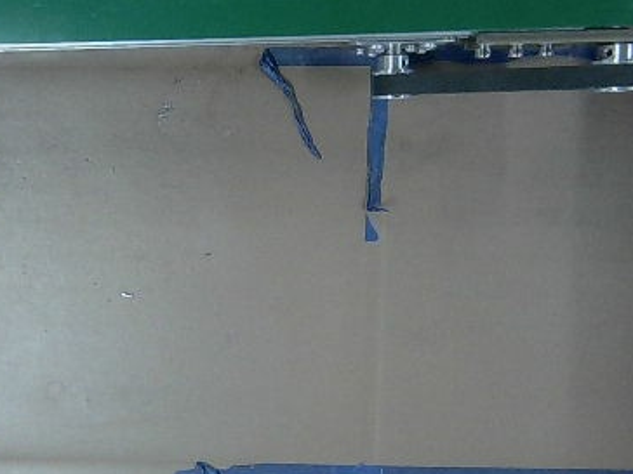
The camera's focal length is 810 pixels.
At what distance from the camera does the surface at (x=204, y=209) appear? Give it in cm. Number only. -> 44.8
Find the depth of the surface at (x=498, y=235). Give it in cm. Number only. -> 46.1
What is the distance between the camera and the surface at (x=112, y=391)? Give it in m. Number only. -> 0.460
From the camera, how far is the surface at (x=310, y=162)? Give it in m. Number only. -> 0.449
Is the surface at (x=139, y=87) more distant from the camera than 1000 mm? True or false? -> False
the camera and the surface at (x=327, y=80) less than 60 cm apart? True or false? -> True
